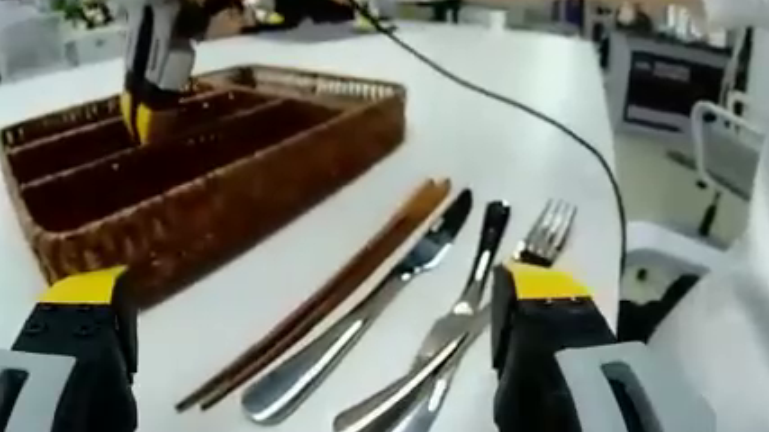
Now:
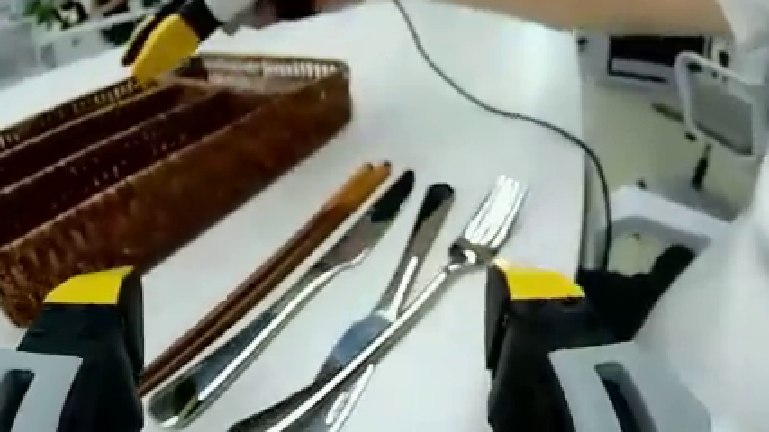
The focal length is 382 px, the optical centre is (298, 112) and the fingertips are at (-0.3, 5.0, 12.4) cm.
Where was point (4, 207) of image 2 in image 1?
[62, 190]
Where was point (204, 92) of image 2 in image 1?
[266, 100]
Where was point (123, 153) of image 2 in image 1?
[189, 150]
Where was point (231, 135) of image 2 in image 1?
[310, 140]
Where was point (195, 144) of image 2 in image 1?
[278, 145]
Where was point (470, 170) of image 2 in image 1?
[522, 191]
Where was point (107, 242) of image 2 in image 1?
[186, 232]
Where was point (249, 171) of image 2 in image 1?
[317, 179]
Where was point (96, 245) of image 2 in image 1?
[175, 235]
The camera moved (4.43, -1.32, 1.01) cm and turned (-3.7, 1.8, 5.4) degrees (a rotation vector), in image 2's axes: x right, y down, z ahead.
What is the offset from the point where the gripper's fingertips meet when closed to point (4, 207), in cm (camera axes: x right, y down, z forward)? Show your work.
Match in image 1: (62, 190)
Lens distortion: too large to triangulate
Depth ≈ 19.4 cm
Right of the camera ≈ -19.7 cm
Down from the camera ≈ 6.4 cm
Offset = (right, down, depth) - fingertips = (-19.7, 6.4, 19.4) - (-0.3, 5.0, 12.4) = (-19.4, 1.4, 7.0) cm
Between the fingers? no
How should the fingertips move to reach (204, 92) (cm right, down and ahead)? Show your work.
Match in image 1: (266, 100)
Lens distortion: small
With the camera's turn undone = (266, 100) rotated by (3.7, -1.8, -5.4) degrees = (252, 79)
Shift in x = 252 - 204 = 48 px
Pixels from centre = 252 - 298 = -46 px
Depth = (focal length * move right - pixels from centre * move ahead) / shift = (382 * 4.43 - (-46) * 1.01) / 48 = (1692.26 - (-46.46)) / 48 = 1738.72 / 48 = 36.2 cm
Right of the camera ≈ -9.1 cm
Down from the camera ≈ -1.9 cm
Offset = (right, down, depth) - fingertips = (-9.1, -1.9, 36.2) - (-0.3, 5.0, 12.4) = (-8.8, -6.9, 23.8) cm
Between the fingers? no
